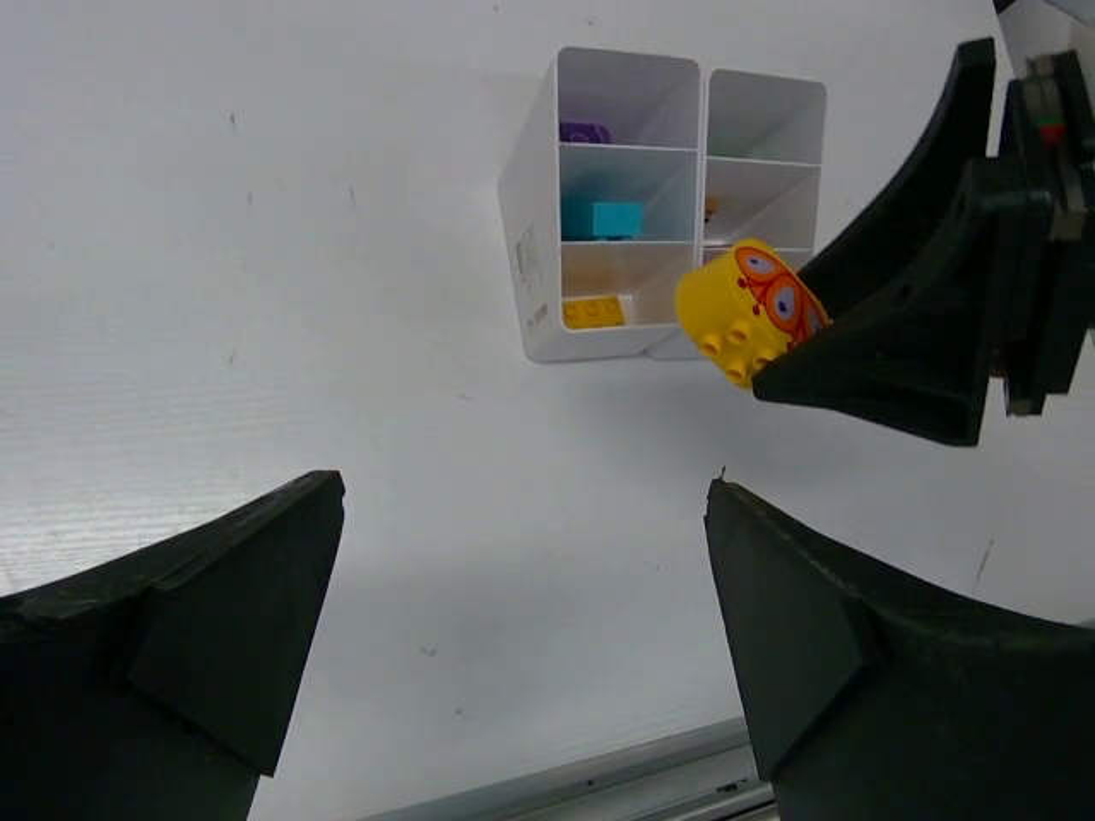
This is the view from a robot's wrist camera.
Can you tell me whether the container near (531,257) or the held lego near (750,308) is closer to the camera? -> the held lego
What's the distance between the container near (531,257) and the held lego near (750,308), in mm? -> 205 mm
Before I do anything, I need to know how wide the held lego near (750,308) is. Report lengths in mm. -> 50 mm
